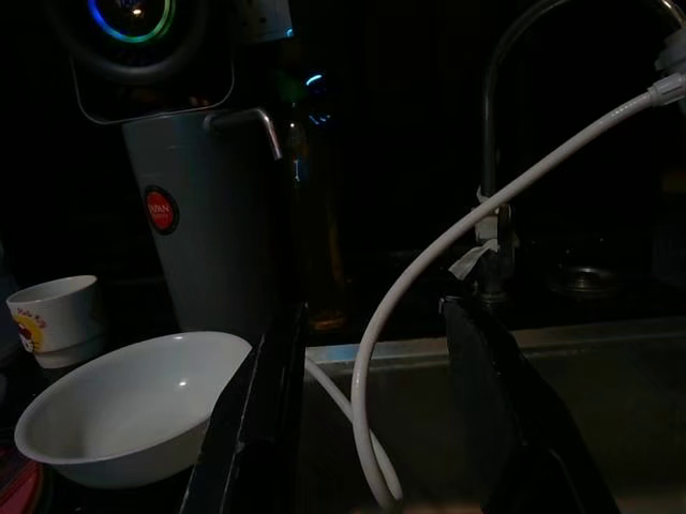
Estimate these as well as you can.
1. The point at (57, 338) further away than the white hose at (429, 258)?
yes
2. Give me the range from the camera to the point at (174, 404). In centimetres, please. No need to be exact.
approx. 38 centimetres
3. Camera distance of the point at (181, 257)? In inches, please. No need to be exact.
approx. 18 inches
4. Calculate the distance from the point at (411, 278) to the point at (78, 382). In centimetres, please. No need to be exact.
approx. 29 centimetres
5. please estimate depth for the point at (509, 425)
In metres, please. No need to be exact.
approx. 0.07 metres
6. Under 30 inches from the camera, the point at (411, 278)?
yes
